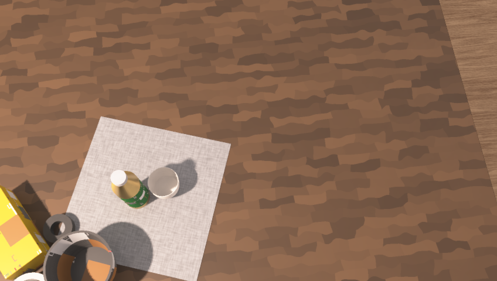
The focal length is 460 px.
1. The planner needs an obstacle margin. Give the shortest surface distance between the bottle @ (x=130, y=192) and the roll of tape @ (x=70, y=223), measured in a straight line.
Approx. 12 cm.
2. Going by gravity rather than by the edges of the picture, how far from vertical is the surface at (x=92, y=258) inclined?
Approx. 90 degrees.
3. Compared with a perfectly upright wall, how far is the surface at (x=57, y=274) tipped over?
Approx. 11 degrees.
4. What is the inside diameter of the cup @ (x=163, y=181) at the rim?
Approx. 7 cm.
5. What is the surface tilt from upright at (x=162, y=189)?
Approx. 90 degrees.
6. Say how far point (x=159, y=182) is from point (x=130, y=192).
Approx. 13 cm.
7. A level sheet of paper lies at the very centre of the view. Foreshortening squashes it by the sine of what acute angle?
Approx. 70 degrees.
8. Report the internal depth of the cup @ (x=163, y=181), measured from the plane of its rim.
Approx. 5 cm.
